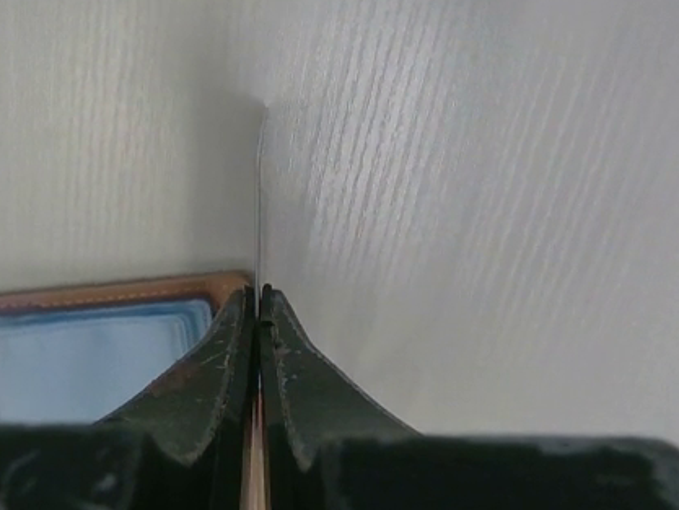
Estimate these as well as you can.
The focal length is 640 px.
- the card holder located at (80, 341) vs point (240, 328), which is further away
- The card holder located at (80, 341).
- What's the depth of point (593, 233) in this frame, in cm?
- 18.8 cm.
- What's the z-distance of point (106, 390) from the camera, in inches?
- 6.8 in.
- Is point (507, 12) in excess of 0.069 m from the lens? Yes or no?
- Yes.
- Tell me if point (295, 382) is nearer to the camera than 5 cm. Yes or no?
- No.
